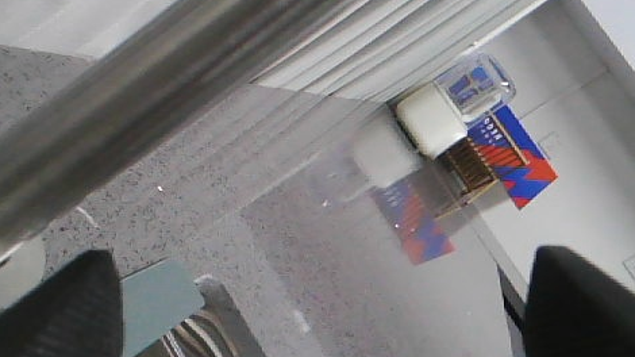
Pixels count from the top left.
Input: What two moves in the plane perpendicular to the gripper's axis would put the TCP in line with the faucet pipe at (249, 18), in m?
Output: It's 0.014 meters left and 0.044 meters up.
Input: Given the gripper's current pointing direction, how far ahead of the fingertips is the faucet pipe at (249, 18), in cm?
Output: 2.8 centimeters.
